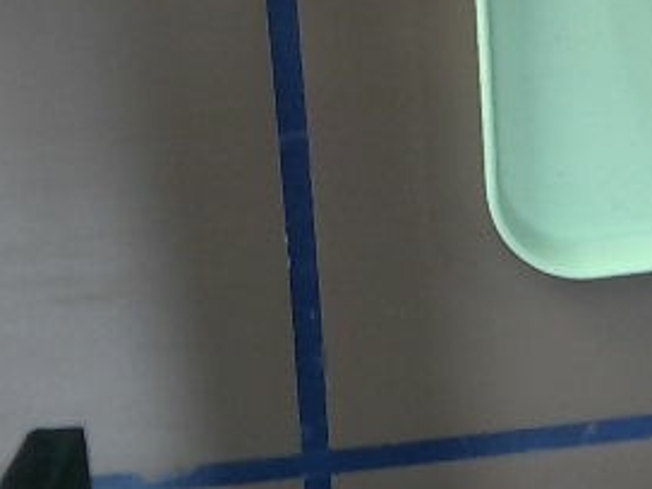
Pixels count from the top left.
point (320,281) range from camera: 38.3 centimeters
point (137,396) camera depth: 38.9 centimeters
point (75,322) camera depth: 37.9 centimeters
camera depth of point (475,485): 41.2 centimeters
